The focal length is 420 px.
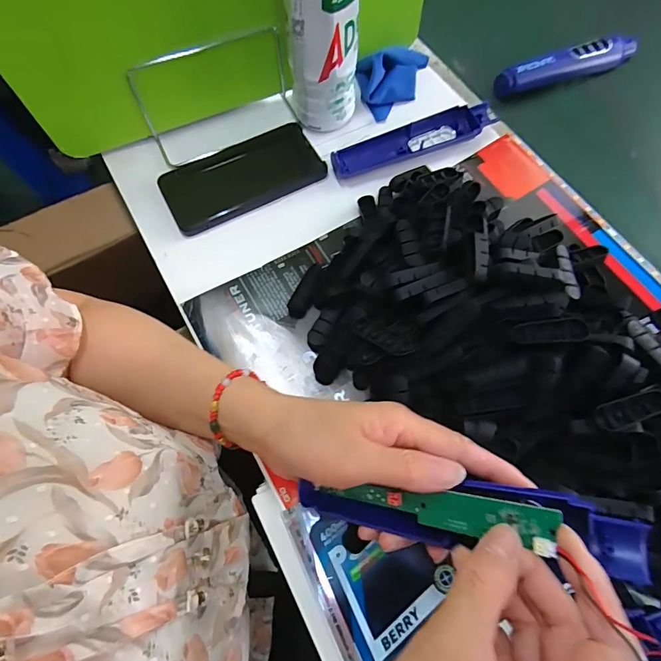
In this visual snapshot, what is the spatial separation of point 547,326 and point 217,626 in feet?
0.911

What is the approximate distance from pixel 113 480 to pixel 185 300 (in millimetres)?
194

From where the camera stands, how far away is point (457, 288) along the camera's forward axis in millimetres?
309

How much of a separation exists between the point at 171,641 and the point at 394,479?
0.129 m

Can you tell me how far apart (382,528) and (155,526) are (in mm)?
124

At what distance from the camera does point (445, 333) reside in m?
0.306

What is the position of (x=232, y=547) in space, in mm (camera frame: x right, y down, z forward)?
(-67, 147, 283)

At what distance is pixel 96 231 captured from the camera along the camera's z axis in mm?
944

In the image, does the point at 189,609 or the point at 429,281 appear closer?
the point at 189,609

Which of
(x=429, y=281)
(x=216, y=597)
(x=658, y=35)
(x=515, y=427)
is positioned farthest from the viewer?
(x=658, y=35)

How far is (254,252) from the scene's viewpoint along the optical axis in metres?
0.395

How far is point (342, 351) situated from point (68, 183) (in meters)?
1.361

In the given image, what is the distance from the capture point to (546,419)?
11.06 inches

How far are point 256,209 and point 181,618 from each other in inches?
13.13

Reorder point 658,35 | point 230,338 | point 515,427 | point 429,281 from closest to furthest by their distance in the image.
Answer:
point 515,427 < point 429,281 < point 230,338 < point 658,35

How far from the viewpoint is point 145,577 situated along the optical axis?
199 mm

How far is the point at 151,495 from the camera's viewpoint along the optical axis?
22.0 centimetres

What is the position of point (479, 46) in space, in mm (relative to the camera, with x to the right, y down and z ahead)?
(202, -385, 565)

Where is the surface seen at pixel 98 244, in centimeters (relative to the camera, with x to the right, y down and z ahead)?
(-52.6, -19.5, 94.3)

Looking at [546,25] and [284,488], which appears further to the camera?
[546,25]

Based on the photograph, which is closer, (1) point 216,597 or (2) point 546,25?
(1) point 216,597

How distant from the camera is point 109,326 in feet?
1.004

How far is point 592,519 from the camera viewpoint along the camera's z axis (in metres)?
0.194
